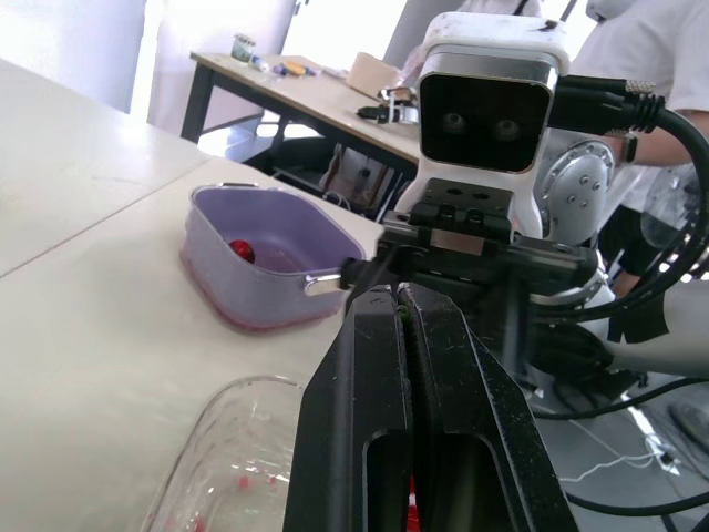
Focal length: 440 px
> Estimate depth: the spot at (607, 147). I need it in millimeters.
230 millimeters
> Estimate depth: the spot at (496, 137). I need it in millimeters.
146 millimeters
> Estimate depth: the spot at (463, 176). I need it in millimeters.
168 millimeters
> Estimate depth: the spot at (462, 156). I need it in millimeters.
158 millimeters
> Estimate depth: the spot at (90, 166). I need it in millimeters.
508 millimeters
